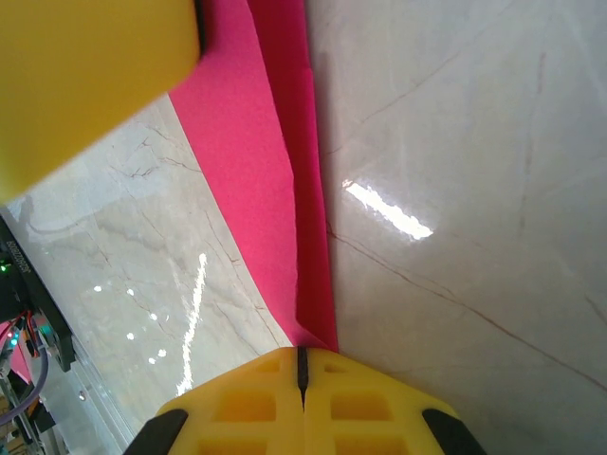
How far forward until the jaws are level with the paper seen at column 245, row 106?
1.2 cm
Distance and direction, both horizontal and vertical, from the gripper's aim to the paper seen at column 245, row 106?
left by 1.3 cm, then up by 6.1 cm
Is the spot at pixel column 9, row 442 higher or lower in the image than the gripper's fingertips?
lower
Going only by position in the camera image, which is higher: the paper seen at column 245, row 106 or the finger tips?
the paper seen at column 245, row 106
